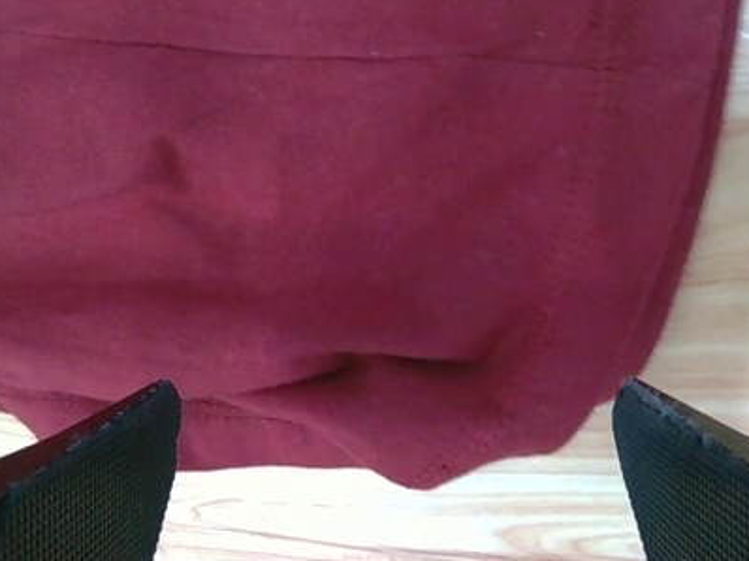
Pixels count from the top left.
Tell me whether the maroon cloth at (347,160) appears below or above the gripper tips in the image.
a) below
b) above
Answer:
b)
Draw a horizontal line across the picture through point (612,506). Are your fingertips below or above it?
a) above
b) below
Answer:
a)
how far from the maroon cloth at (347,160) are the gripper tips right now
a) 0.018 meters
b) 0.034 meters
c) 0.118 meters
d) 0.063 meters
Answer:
d)
